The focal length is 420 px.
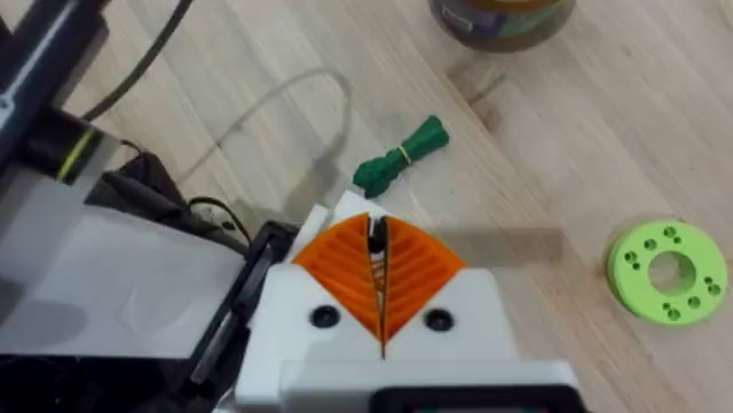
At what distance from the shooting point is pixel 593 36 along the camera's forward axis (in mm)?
394

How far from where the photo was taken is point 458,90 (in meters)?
0.404

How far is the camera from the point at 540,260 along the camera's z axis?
385mm

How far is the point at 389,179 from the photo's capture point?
0.396 metres

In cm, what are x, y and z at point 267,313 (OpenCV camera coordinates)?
(-3.4, 3.7, 13.6)

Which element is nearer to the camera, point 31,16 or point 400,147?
point 31,16

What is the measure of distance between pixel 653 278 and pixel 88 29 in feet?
1.419

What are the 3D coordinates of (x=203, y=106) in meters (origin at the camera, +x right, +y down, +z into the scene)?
(-0.174, -0.098, 0.434)

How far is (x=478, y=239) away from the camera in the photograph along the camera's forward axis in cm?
39.2

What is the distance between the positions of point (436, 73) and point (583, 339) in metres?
0.280

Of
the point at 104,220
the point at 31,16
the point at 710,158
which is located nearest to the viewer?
the point at 31,16

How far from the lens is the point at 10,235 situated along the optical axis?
0.135 meters

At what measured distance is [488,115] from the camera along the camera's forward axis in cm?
39.9

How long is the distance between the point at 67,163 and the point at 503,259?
1.128ft

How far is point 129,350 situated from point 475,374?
0.487 feet

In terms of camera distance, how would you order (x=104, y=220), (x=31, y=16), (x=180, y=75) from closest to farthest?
(x=31, y=16)
(x=104, y=220)
(x=180, y=75)

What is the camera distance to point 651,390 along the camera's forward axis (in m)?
0.367

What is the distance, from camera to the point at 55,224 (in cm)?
14.3

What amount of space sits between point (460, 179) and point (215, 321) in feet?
0.865

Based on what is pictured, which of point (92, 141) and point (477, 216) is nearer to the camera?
point (92, 141)

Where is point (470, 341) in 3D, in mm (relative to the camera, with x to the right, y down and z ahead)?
(28, 41, 121)

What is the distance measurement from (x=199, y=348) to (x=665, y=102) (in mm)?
428

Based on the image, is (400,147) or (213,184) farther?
(213,184)
